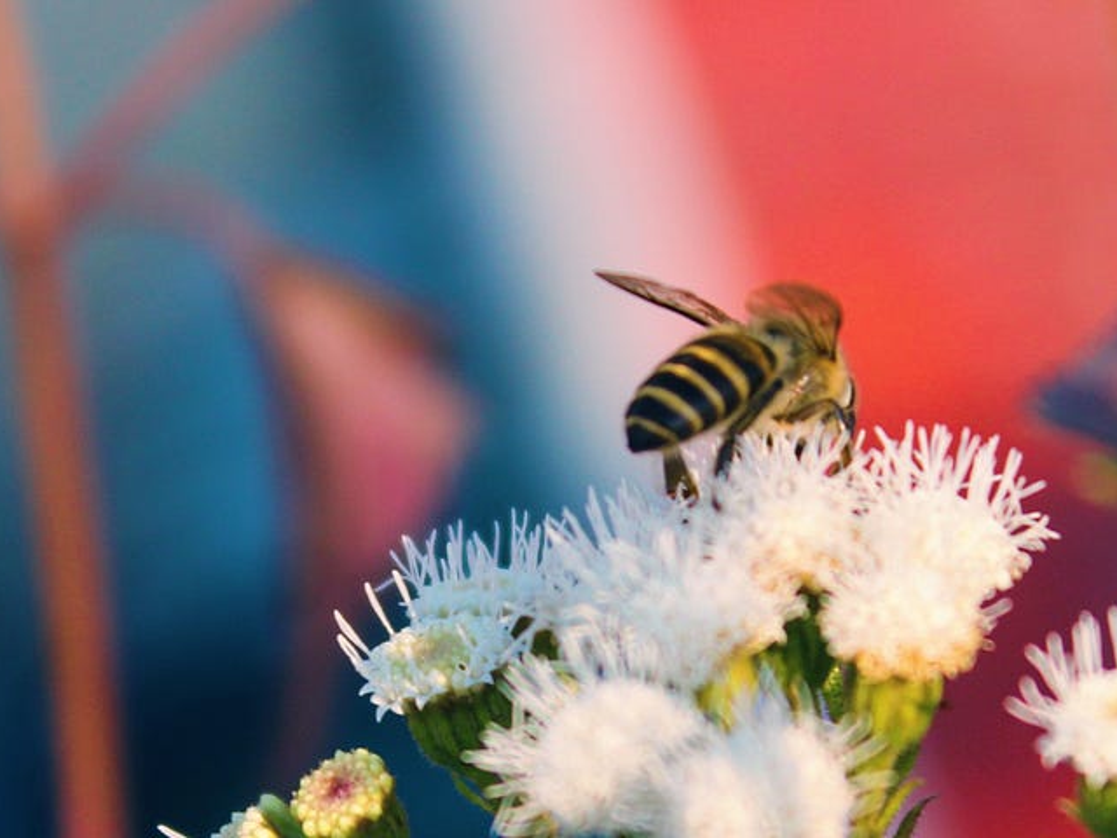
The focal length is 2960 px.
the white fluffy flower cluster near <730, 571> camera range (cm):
13
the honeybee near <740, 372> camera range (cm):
15
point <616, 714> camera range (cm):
13
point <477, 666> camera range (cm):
14
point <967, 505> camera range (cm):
14
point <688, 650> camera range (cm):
13
